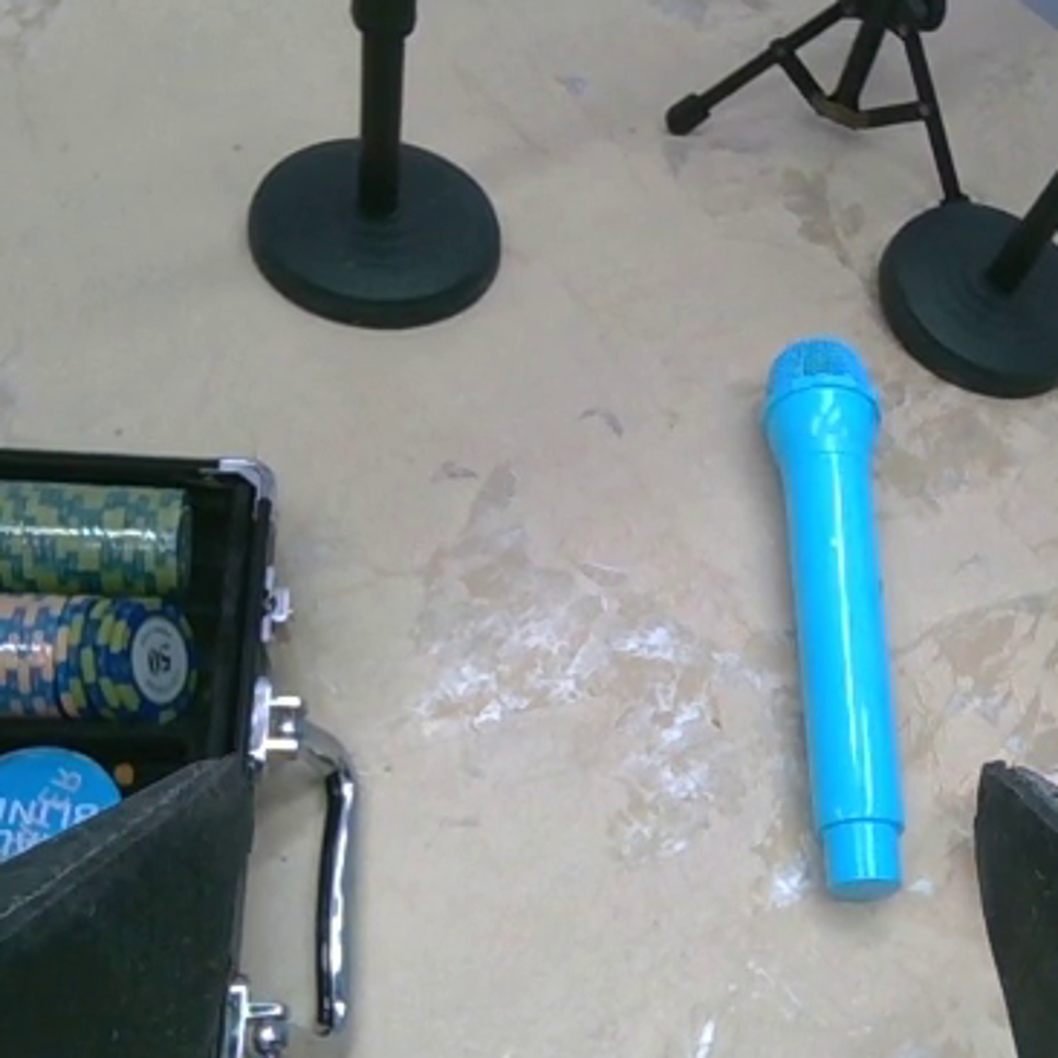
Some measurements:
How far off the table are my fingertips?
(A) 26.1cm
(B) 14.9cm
(A) 26.1cm
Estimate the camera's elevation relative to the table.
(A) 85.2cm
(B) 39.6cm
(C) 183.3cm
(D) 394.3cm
(B) 39.6cm
